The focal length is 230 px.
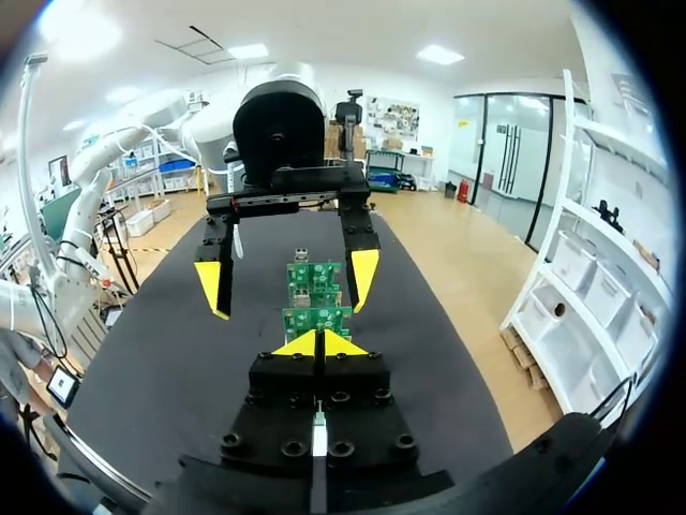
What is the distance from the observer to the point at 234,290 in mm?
437

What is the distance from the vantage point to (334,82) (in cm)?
323.7

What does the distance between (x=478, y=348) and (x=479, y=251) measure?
139.4cm

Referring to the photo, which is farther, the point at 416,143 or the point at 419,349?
the point at 416,143

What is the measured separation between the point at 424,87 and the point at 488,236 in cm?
316.9

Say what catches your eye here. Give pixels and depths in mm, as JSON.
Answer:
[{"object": "boards", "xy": [318, 318], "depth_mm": 207}]

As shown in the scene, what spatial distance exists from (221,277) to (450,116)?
5.155m

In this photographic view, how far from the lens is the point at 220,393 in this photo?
0.239 meters

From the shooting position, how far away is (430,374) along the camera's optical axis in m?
0.275

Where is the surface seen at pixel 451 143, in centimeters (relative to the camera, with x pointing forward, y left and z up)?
(393.2, -261.2, 229.4)

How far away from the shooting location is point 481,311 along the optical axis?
52.62 inches

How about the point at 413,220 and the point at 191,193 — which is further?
the point at 191,193

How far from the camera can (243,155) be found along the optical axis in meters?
0.156

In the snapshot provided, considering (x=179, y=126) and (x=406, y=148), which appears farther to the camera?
(x=406, y=148)

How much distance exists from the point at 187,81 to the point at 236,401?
203.43 inches

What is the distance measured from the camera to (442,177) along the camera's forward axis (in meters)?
4.272

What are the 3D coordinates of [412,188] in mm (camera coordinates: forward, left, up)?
(3977, -1565, 1181)

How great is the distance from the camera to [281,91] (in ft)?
0.387
